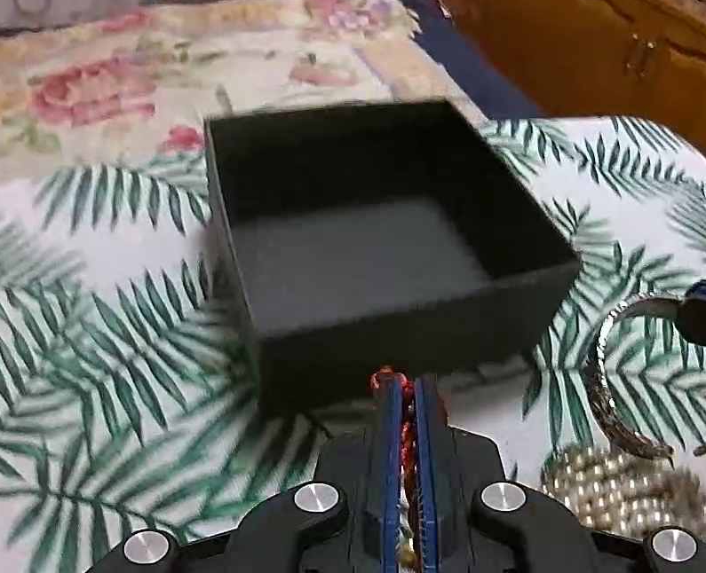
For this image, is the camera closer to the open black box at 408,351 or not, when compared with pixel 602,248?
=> Yes
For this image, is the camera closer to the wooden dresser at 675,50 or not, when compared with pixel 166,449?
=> No
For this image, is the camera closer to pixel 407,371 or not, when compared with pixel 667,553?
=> No
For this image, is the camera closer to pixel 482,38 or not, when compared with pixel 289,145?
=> No
